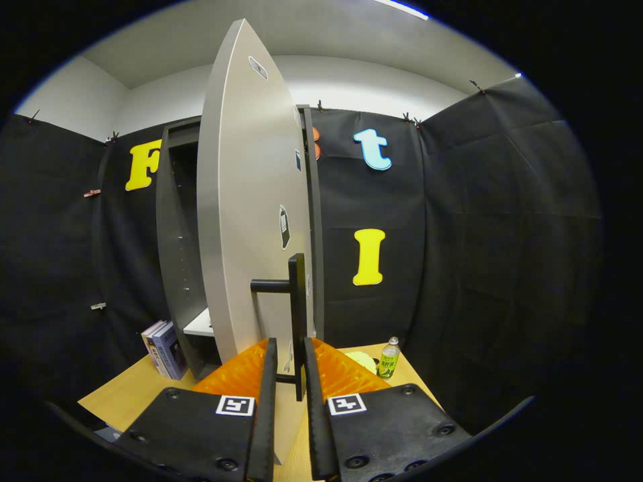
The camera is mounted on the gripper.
Give me the direct distance from the spot at (x=453, y=295) to the spot at (x=148, y=334). Give it in centimeters. Number only.
125.4
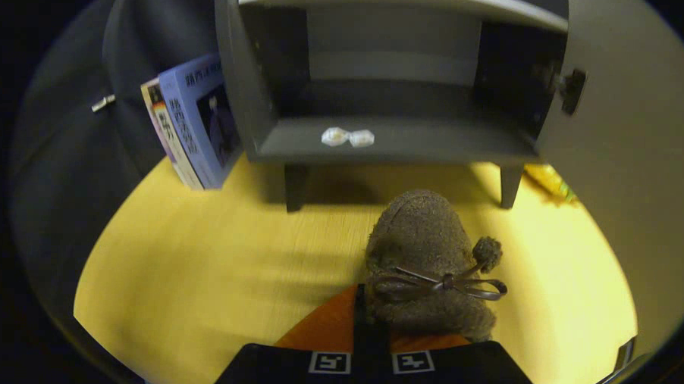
Give me the direct distance from the spot at (x=504, y=266) to the spot at (x=308, y=243). Give it in centimeters. Number only.
24.5
